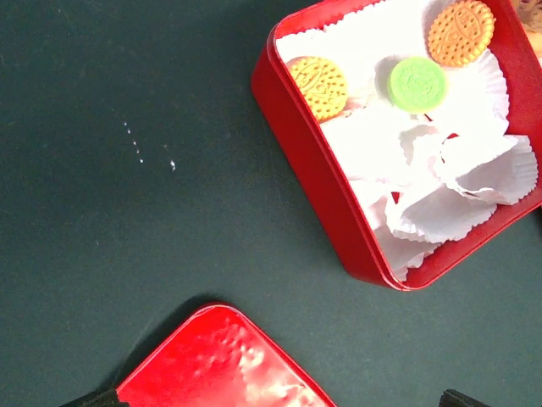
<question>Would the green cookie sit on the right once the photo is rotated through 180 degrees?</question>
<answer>No.</answer>
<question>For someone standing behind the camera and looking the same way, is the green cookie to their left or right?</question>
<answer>Right.</answer>
